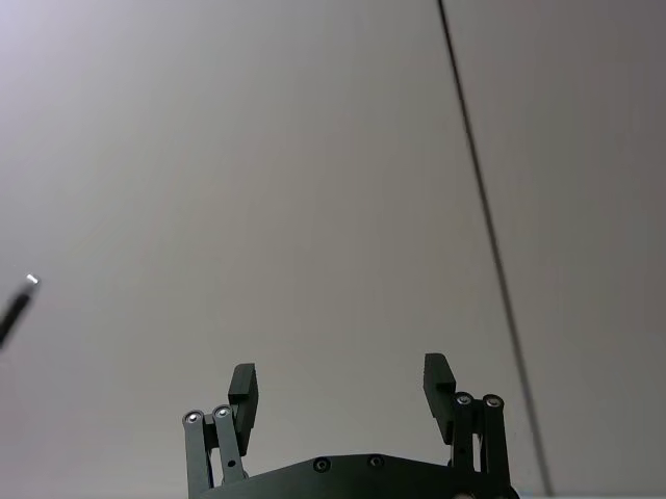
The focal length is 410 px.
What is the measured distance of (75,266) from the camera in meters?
0.511

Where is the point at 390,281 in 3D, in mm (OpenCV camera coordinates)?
(57, 29, 385)

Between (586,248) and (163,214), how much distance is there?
15.99 inches

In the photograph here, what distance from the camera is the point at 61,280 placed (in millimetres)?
525

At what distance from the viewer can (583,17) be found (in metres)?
0.284

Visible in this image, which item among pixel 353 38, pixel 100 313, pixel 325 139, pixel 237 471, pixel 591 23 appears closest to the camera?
pixel 237 471

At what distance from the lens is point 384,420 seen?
0.430 metres

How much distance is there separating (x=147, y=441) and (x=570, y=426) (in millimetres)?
515

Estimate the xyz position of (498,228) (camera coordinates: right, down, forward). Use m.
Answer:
(0.141, -0.018, 0.342)

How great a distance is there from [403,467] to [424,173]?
10.97 inches

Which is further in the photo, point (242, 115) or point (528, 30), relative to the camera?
point (242, 115)

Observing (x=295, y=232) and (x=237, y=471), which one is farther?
(x=295, y=232)

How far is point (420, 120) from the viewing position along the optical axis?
33.7 cm

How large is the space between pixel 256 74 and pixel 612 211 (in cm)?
31.7

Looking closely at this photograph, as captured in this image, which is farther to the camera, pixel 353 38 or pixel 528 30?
pixel 353 38

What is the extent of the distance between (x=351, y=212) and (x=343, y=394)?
19.8cm

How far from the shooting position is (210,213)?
0.426 meters

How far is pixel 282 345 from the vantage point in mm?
443

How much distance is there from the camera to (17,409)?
2.063 feet

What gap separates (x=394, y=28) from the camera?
1.059ft

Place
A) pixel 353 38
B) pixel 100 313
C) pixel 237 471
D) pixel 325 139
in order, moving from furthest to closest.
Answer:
pixel 100 313, pixel 325 139, pixel 353 38, pixel 237 471

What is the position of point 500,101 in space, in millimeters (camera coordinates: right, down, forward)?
(131, -115, 315)

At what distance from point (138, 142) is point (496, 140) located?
0.352 m
